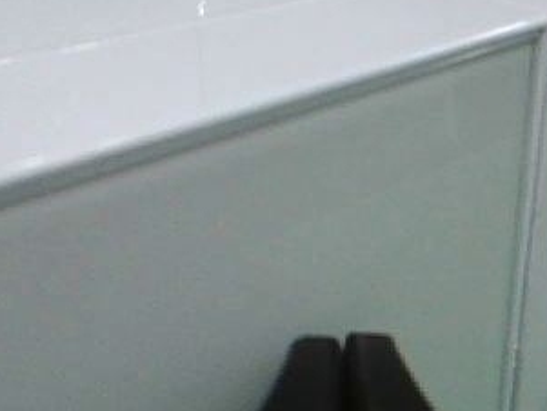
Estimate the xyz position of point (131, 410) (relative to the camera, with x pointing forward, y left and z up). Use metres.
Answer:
(0.107, 0.016, -0.024)

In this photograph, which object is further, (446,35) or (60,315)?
(446,35)

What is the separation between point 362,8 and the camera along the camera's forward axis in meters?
0.138

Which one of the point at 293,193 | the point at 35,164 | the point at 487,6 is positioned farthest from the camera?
the point at 487,6

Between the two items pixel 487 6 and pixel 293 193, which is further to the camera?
pixel 487 6

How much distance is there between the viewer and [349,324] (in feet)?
0.418

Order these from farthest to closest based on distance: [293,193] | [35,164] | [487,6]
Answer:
[487,6] > [293,193] > [35,164]

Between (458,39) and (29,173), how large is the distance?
6.4 cm

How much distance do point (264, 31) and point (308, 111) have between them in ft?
0.075

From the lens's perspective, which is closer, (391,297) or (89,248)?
(89,248)

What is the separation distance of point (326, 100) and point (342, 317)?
3.3cm

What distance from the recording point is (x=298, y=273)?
11.7 centimetres

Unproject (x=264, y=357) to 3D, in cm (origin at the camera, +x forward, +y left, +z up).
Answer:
(11.8, 0.1, -2.0)

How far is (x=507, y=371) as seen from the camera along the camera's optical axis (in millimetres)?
162

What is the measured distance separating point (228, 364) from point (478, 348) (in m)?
0.056

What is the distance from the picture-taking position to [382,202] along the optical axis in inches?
4.86

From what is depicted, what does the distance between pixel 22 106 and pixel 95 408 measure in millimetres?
35

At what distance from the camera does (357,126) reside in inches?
4.55

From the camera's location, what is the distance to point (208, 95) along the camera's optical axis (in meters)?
0.106

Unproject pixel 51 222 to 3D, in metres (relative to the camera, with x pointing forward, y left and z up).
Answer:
(0.093, 0.022, -0.002)

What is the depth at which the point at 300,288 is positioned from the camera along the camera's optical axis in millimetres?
118

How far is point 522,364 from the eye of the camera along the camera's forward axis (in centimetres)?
16.4
